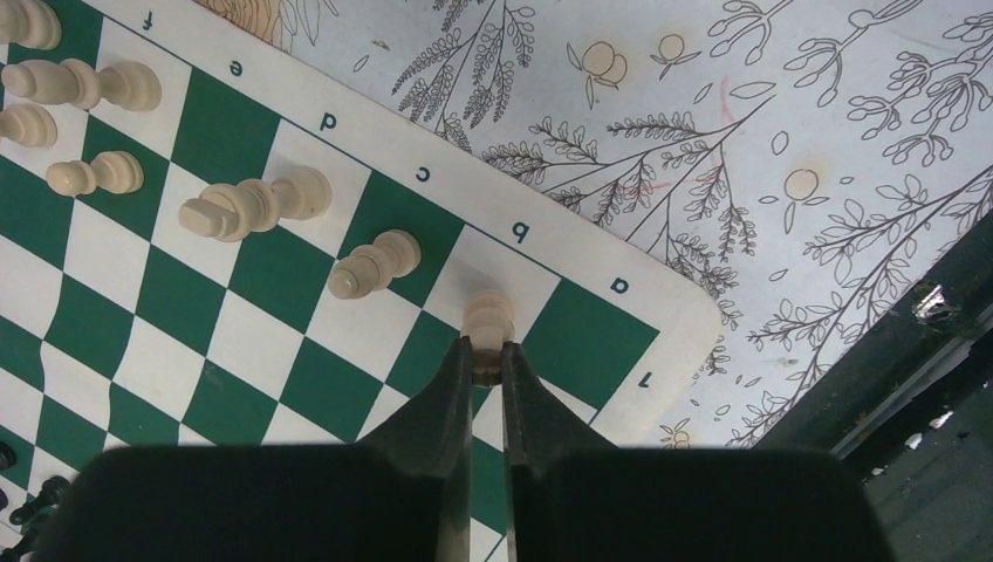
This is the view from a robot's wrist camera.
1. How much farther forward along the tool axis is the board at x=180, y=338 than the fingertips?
Roughly 3.8 cm.
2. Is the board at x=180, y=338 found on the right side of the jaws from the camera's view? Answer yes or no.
No
